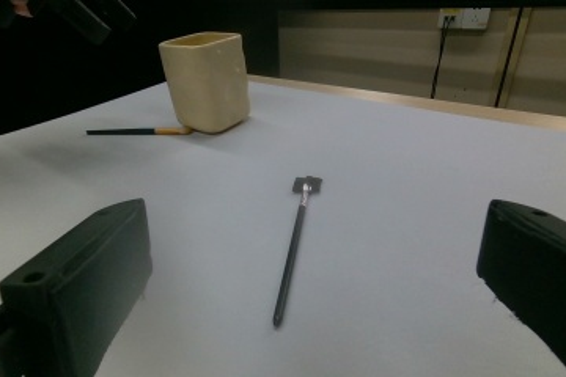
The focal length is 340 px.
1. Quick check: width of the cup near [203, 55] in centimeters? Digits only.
9.9
